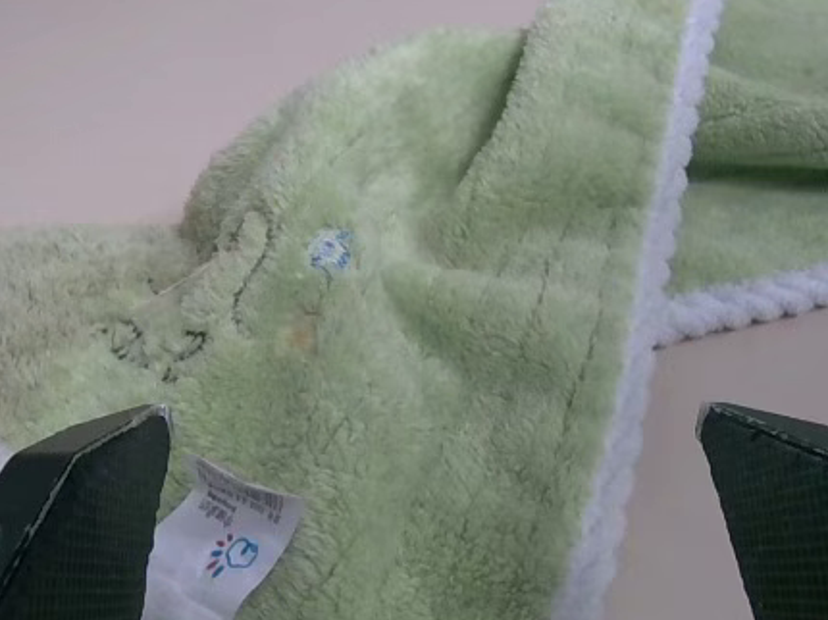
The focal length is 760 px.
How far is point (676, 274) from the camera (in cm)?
17.8
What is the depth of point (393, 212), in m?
0.174
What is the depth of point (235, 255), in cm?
16.0
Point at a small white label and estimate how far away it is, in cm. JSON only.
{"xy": [226, 534], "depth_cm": 13.4}
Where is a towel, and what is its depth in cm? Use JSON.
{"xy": [411, 295], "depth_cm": 16.0}
